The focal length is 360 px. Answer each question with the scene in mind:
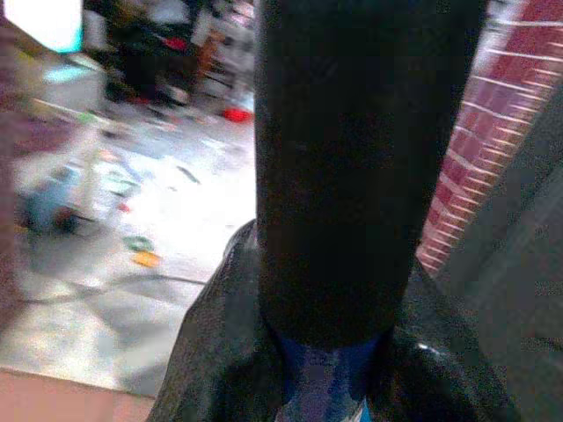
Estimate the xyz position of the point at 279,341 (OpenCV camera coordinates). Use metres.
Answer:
(0.000, 0.023, 0.061)

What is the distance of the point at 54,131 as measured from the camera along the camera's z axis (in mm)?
903

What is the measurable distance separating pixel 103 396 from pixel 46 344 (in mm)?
217

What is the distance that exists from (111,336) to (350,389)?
112.4cm

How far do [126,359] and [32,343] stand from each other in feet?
0.774

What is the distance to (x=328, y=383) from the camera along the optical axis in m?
0.065

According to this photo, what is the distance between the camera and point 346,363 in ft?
0.204

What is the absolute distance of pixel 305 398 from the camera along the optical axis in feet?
0.223

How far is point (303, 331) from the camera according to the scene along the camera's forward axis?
0.189 feet

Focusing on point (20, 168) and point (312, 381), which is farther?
point (20, 168)

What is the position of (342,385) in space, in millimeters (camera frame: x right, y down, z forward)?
(11, 33, 66)

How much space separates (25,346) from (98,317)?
0.180 metres

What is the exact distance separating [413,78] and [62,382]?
1078mm

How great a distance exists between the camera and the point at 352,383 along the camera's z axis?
0.218 ft

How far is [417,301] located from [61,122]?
108.4 cm

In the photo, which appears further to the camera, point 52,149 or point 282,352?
point 52,149

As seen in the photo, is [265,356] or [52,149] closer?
[265,356]

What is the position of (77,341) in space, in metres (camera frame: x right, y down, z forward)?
(-0.555, 0.366, 0.967)

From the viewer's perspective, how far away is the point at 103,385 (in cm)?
89.7

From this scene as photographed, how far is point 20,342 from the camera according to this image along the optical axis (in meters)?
0.911

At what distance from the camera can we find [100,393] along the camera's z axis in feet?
2.873
